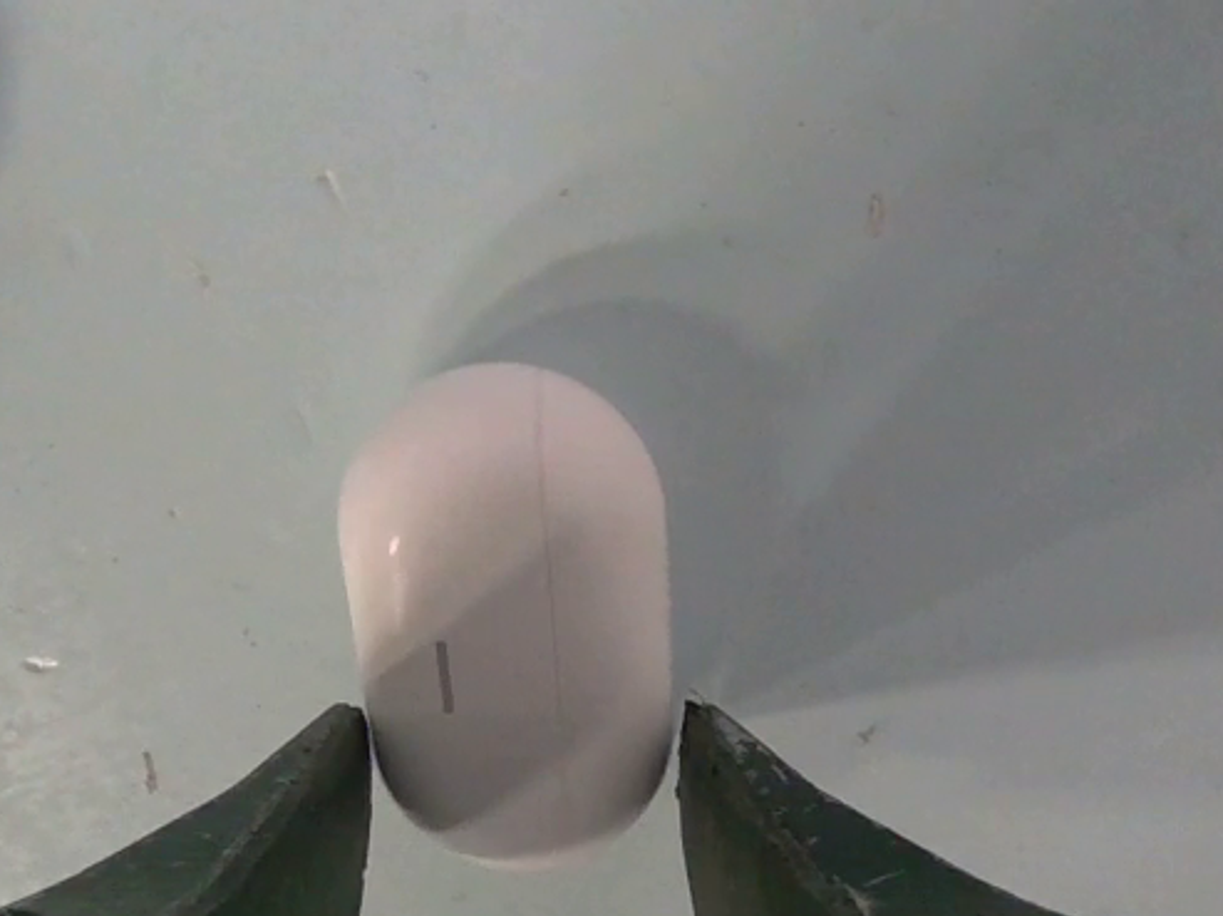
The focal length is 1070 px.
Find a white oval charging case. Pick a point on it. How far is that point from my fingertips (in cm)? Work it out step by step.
Where the fingertips would meet: pixel (523, 723), depth ≈ 14.9 cm
White oval charging case: pixel (499, 510), depth ≈ 12.2 cm
Forward = object depth - fingertip depth = 12.2 - 14.9 = -2.7 cm
Right of the fingertips ≈ -0.3 cm
Down from the fingertips ≈ -2.7 cm
Distance = √(forward² + right² + down²) = √((-2.7)² + (-0.3)² + (-2.7)²) = 3.8 cm
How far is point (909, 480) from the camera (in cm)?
14.0
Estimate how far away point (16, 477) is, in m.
0.14
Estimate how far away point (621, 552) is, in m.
0.12
